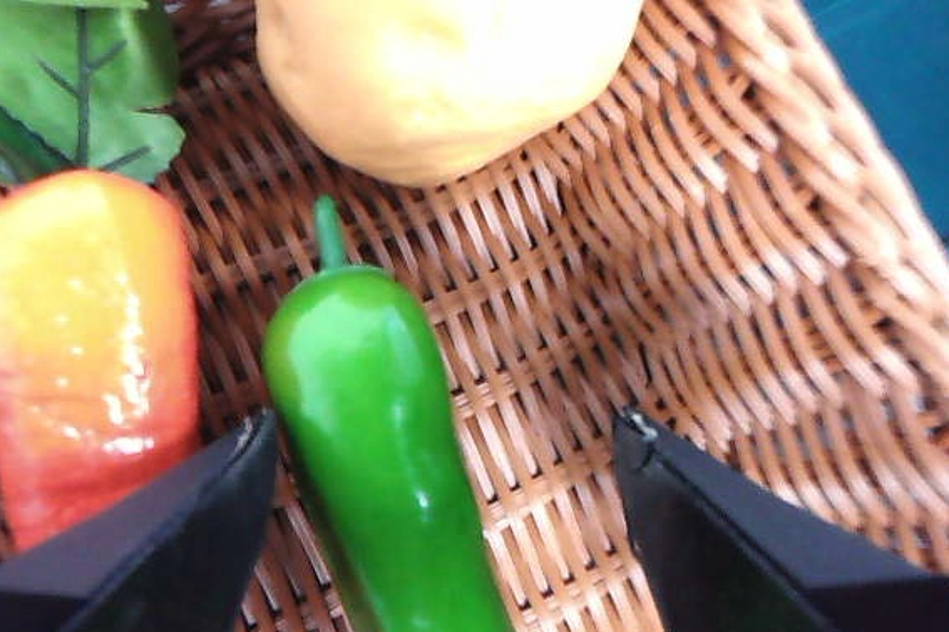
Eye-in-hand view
If you edit the photo so the red-orange vegetable at x=76, y=340 and the glossy green pepper at x=387, y=465 trade places, would the glossy green pepper at x=387, y=465 then be on the right or left of the red-orange vegetable at x=76, y=340? -> Left.
If you packed items into a bag while scanning the picture left to right, would the tan potato at x=461, y=5 go in after the red-orange vegetable at x=76, y=340? -> Yes.
Which of the red-orange vegetable at x=76, y=340 or the glossy green pepper at x=387, y=465 sits with a smaller gap to the image's upper border? -> The red-orange vegetable.
